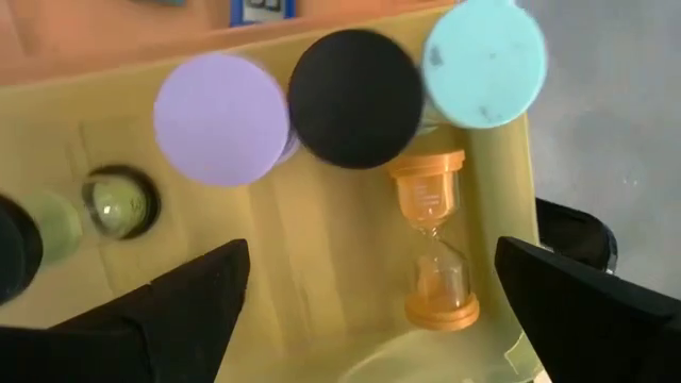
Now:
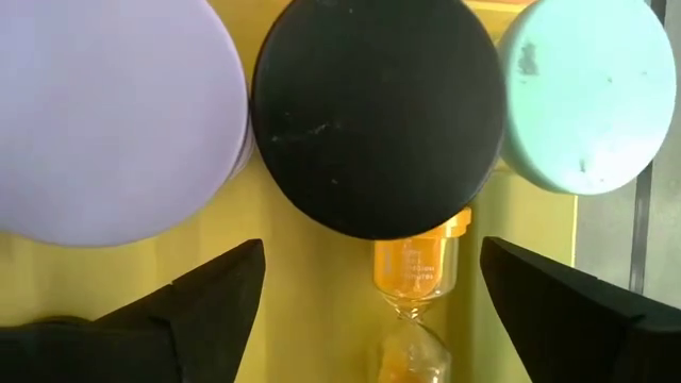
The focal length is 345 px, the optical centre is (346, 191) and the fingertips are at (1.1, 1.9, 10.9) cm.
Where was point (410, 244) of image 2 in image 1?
[418, 181]
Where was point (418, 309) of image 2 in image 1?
[436, 228]
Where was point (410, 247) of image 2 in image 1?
[418, 183]
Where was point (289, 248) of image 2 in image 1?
[339, 200]
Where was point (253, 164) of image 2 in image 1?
[305, 148]
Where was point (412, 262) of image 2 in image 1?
[421, 193]
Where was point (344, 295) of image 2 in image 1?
[383, 227]
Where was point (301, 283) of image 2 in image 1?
[352, 223]
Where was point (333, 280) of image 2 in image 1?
[374, 217]
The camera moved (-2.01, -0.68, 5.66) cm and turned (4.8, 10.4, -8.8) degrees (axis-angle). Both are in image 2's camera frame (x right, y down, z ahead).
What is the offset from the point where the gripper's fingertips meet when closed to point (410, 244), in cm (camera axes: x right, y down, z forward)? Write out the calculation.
Match in image 1: (418, 181)
Lens distortion: small
With the camera's turn undone = (418, 181) rotated by (-4.8, -10.4, 8.8) degrees = (353, 216)
Shift in x = 353 - 410 = -57 px
Pixels from centre = 353 - 346 = 7 px
Depth = (focal length * move right - pixels from centre * move ahead) / shift = (345 * (-2.01) - 7 * 5.66) / (-57) = (-693.45 - 39.62) / (-57) = -733.07 / (-57) = 12.9 cm
Right of the camera = (x - centre x) * depth / focal length = (410 - 346) * 12.9 / 345 = 2.4 cm
Down from the camera = (y - centre y) * depth / focal length = (244 - 191) * 12.9 / 345 = 2.0 cm
Offset = (right, down, depth) - fingertips = (2.4, 2.0, 12.9) - (1.1, 1.9, 10.9) = (1.3, 0.1, 2.0) cm
Would closing now pinch that exact spot? no
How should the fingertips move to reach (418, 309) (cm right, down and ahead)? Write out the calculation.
Match in image 1: (436, 228)
Lens distortion: small
With the camera's turn undone = (436, 228) rotated by (-4.8, -10.4, 8.8) degrees = (364, 265)
Shift in x = 364 - 418 = -54 px
Pixels from centre = 364 - 346 = 18 px
Depth = (focal length * move right - pixels from centre * move ahead) / shift = (345 * (-2.01) - 18 * 5.66) / (-54) = (-693.45 - 101.88) / (-54) = -795.33 / (-54) = 14.7 cm
Right of the camera = (x - centre x) * depth / focal length = (418 - 346) * 14.7 / 345 = 3.1 cm
Down from the camera = (y - centre y) * depth / focal length = (309 - 191) * 14.7 / 345 = 5.0 cm
Offset = (right, down, depth) - fingertips = (3.1, 5.0, 14.7) - (1.1, 1.9, 10.9) = (2.0, 3.1, 3.8) cm
Would closing now pinch that exact spot? no
